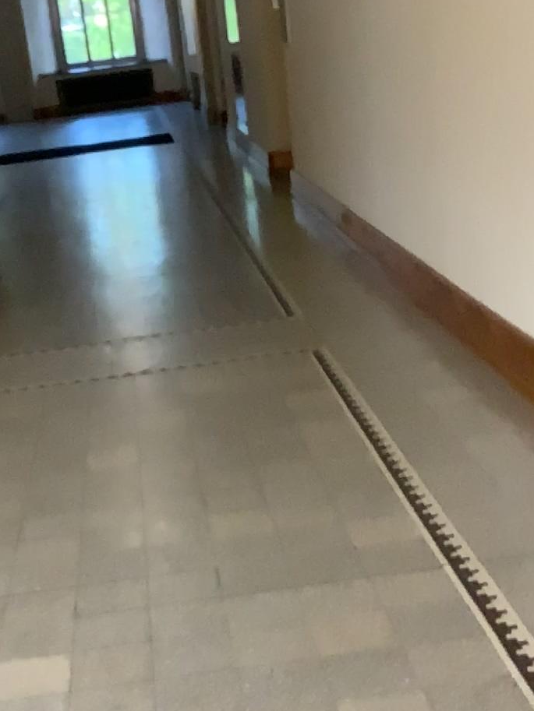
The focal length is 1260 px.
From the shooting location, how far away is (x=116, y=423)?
4864mm

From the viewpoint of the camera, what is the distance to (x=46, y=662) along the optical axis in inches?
121

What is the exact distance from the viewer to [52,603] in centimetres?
339

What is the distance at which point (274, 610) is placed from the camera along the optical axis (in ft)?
10.6

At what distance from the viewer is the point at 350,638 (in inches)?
120

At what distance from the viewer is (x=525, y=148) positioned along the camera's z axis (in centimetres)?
445

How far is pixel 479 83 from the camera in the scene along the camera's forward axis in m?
4.89

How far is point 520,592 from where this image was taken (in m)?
3.17
